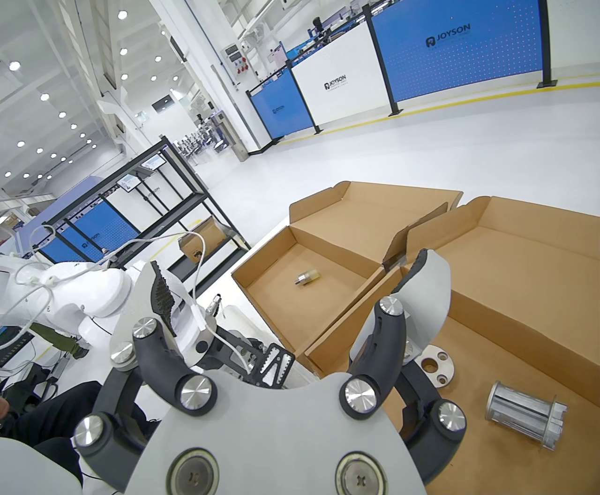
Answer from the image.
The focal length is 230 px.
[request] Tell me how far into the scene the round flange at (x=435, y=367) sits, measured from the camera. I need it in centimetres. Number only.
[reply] 28.3
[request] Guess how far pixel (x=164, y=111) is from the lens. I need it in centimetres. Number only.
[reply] 448.7
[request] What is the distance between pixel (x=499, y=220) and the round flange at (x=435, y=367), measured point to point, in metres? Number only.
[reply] 0.281
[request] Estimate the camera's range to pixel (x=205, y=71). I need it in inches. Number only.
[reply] 126.5
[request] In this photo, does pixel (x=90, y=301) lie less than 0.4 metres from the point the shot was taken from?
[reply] yes
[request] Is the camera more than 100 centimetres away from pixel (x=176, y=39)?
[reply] yes
